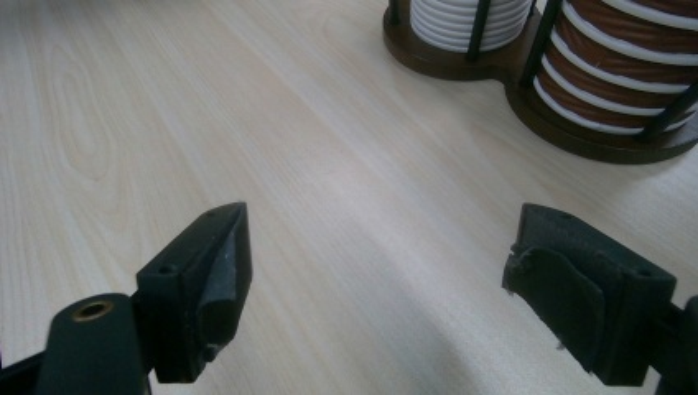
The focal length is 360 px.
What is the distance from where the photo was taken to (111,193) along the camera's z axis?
203 mm

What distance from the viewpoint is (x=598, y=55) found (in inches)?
6.21

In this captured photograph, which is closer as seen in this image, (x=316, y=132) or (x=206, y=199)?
(x=206, y=199)

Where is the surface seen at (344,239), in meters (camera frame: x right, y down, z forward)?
(-0.001, 0.020, 0.174)

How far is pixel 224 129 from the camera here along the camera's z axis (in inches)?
8.82

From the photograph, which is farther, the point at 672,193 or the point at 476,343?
the point at 672,193

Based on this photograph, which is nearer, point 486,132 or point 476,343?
point 476,343

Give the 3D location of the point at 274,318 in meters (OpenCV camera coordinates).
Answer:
(-0.032, 0.052, 0.156)

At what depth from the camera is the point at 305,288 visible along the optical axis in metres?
0.162

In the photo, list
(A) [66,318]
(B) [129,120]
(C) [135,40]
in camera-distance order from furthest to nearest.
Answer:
(C) [135,40], (B) [129,120], (A) [66,318]

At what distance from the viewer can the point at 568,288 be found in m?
0.076

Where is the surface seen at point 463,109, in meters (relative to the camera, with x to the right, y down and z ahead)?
(0.070, -0.054, 0.215)

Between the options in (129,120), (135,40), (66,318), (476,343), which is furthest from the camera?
(135,40)

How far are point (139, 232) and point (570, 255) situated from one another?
0.632 ft

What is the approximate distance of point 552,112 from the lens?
19.1 cm

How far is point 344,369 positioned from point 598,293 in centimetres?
10.2

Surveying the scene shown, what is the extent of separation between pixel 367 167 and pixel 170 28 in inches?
8.83

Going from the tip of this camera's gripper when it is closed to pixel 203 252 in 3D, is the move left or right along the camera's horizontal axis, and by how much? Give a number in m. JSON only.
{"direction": "left", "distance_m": 0.038}

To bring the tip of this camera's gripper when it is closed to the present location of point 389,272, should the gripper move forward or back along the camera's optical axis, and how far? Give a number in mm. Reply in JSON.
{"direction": "forward", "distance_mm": 51}

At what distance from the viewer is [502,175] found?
186 millimetres

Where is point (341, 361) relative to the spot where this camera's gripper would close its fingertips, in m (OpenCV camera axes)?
(-0.011, 0.058, 0.032)

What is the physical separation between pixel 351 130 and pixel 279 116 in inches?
1.92

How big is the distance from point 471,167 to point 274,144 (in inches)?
4.47

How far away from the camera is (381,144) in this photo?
0.206 metres

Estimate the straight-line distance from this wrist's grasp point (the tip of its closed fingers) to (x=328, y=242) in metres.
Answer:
0.066

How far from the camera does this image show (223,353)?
15.0 centimetres

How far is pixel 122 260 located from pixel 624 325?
0.655 feet
